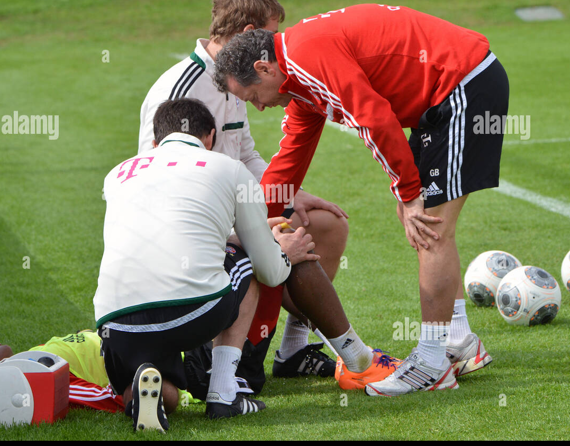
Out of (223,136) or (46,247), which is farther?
(46,247)

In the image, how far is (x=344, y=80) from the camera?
259 inches

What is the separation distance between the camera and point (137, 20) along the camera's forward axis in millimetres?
47094

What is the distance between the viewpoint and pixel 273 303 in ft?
24.9

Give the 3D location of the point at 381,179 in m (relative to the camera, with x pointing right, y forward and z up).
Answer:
(1.03, 17.42, 0.46)

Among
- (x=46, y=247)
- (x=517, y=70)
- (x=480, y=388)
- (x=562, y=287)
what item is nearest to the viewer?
(x=480, y=388)

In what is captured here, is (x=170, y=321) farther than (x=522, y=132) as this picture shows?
No

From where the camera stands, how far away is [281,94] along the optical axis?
23.5ft

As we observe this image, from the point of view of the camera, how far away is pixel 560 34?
37.9 metres

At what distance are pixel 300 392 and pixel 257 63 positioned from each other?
1.59 m

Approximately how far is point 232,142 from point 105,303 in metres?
2.61

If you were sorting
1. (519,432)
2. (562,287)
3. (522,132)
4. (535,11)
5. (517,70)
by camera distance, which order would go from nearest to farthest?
(519,432) → (562,287) → (522,132) → (517,70) → (535,11)

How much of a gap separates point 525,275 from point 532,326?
37cm

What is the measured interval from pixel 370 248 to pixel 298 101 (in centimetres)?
532

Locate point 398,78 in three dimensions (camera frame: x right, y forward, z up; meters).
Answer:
(0.48, 6.95, 0.61)

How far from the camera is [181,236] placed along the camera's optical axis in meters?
6.24

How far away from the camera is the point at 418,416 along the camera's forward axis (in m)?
6.58

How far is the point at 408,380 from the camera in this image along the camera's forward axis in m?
7.31

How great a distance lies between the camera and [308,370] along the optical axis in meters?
8.10

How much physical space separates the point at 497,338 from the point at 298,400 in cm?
199

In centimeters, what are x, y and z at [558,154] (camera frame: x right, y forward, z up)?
(302, 1818, 75)

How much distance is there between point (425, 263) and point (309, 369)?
1.08m

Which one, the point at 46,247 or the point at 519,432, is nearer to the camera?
the point at 519,432
